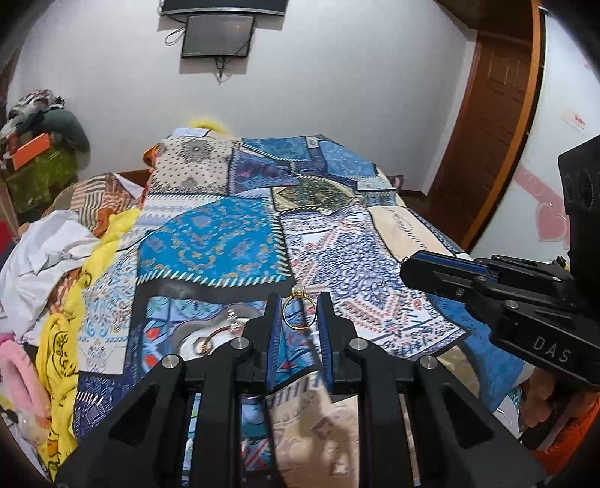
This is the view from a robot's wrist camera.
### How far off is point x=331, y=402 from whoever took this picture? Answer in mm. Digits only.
151

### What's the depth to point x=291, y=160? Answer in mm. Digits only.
782

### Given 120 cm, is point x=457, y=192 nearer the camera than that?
nope

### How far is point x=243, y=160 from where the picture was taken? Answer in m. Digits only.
0.657

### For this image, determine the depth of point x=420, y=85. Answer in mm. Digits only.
1388

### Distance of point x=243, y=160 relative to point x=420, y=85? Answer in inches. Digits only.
68.0

